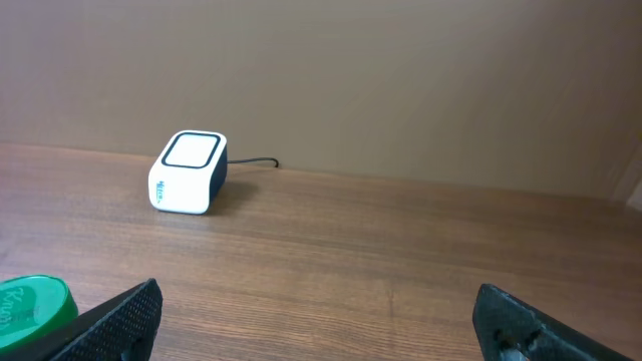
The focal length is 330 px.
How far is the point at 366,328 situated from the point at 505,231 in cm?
30.6

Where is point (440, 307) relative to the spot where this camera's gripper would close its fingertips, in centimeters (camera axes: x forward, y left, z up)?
(24.9, -13.1, -10.1)

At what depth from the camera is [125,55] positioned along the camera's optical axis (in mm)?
576

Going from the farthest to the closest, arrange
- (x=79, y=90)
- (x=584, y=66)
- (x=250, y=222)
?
(x=79, y=90) → (x=584, y=66) → (x=250, y=222)

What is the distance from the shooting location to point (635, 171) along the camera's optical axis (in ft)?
1.942

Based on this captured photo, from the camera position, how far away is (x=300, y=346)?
28.9 centimetres

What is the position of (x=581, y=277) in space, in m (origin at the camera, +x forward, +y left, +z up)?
(0.404, -0.330, -0.123)

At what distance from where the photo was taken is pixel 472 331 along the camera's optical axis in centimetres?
31.8

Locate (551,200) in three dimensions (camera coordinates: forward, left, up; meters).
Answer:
(0.598, -0.433, -0.039)

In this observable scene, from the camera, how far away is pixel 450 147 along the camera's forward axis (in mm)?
603

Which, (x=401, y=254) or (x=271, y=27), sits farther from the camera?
(x=271, y=27)

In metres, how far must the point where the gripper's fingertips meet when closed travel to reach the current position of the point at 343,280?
0.289

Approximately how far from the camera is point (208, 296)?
0.333 meters

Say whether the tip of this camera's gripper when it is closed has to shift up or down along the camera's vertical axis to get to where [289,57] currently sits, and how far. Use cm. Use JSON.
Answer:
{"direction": "up", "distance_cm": 24.3}

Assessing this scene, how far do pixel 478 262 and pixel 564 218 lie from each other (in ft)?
0.800

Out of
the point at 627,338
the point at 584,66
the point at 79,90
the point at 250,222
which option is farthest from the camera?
the point at 79,90

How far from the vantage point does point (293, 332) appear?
0.301 metres

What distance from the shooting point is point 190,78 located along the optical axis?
1.923ft

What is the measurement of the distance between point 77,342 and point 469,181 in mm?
662

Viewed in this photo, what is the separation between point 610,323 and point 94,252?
578mm

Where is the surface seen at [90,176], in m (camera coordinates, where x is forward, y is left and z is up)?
(0.555, 0.391, 0.004)

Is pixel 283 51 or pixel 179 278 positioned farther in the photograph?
pixel 283 51

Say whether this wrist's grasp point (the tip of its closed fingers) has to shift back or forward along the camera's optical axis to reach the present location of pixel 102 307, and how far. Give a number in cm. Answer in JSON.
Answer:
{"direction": "back", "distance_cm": 2.1}

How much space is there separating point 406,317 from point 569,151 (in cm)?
48.9

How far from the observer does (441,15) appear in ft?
1.674

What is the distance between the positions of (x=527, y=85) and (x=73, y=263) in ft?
2.302
